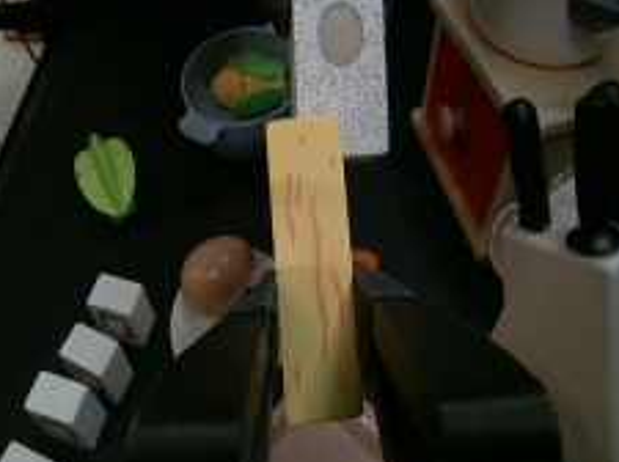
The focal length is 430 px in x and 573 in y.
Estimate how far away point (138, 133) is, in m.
0.47
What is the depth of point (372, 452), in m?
0.29
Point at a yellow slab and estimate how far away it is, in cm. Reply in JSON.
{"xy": [306, 155], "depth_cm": 13.2}
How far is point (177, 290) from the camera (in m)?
0.36
